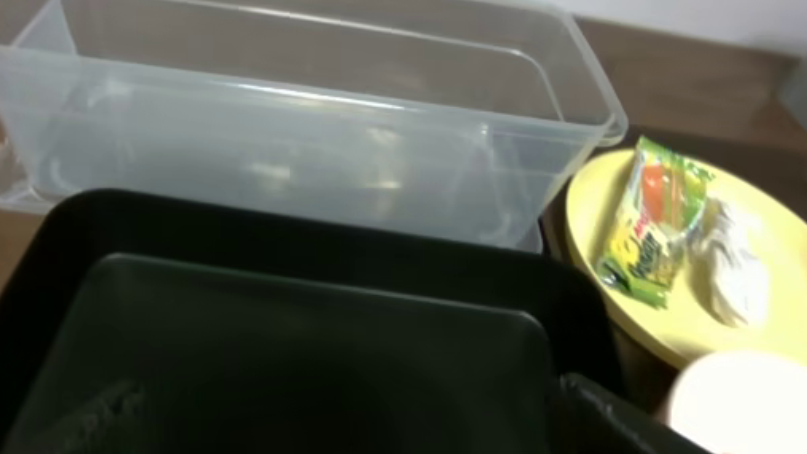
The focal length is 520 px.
- fingers to the yellow plate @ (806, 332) forward along the approach axis: 17.8 cm
- distance, fingertips to the snack wrapper @ (661, 211): 32.7 cm
- the yellow plate L/R of the fingertips: right
